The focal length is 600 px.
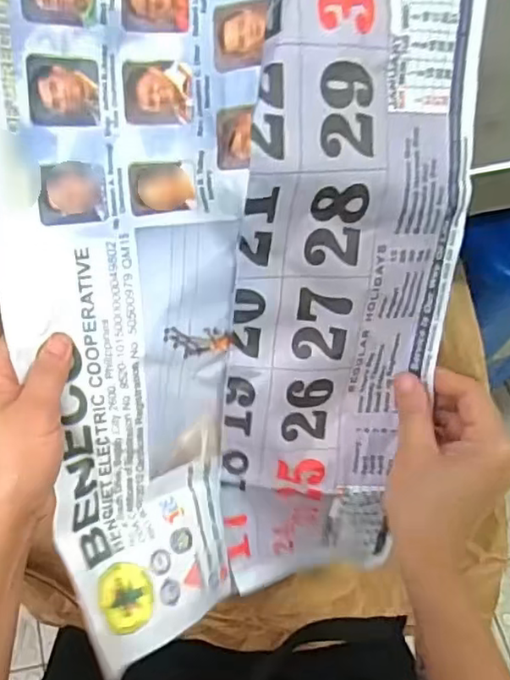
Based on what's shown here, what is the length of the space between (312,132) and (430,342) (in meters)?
0.149

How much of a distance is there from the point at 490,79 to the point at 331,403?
1.937ft

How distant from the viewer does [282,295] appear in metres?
0.379

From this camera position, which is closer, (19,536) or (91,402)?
(19,536)

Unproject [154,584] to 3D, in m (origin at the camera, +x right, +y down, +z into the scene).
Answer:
(-0.068, 0.165, 0.373)

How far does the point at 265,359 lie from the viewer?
0.390 metres

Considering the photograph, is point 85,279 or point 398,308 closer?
point 85,279

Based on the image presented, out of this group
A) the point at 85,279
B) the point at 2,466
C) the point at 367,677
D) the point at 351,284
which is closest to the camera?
the point at 2,466

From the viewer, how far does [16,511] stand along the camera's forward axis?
28.8 centimetres

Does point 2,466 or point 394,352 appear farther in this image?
point 394,352

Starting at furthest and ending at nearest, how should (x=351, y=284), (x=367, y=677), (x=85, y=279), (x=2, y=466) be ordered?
(x=367, y=677)
(x=351, y=284)
(x=85, y=279)
(x=2, y=466)

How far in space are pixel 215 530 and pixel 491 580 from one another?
25.6 centimetres

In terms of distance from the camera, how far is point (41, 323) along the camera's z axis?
334 mm

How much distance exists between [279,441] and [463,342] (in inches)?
8.82

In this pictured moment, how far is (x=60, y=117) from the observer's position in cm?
34.4

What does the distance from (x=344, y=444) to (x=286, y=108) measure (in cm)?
20.7

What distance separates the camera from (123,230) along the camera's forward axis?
1.144ft

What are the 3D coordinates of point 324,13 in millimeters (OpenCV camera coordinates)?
(29, -153, 346)

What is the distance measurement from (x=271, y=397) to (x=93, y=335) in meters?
0.122

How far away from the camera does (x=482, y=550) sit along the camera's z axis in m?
0.521

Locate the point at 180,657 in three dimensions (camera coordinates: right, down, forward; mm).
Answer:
(-63, 273, 465)

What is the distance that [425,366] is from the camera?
40.9cm

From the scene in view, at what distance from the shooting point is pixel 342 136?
35.4 cm
